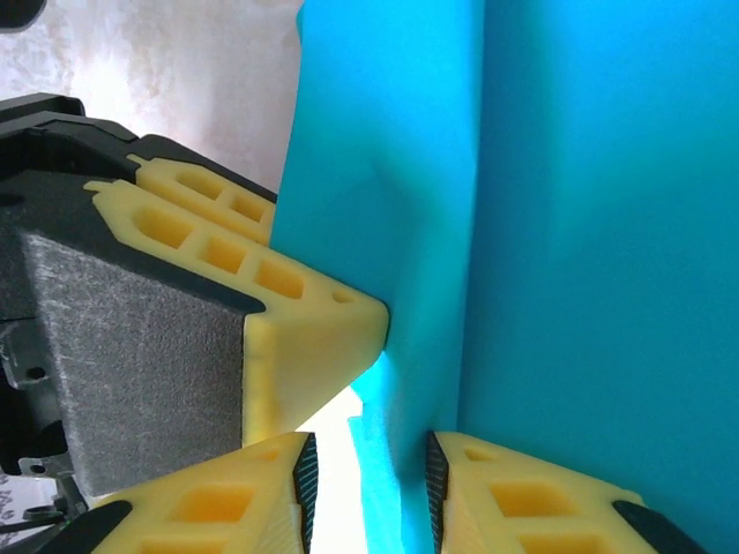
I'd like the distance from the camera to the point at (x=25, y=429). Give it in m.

Estimated at 0.10m.

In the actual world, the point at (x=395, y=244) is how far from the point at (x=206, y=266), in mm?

Around 39mm.

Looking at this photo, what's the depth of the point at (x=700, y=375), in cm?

Close to 7cm.

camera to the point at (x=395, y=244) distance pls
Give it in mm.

I'd estimate 97mm.

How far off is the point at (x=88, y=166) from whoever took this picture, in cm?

Roughly 9cm.

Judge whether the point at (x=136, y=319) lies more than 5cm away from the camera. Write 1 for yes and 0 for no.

1

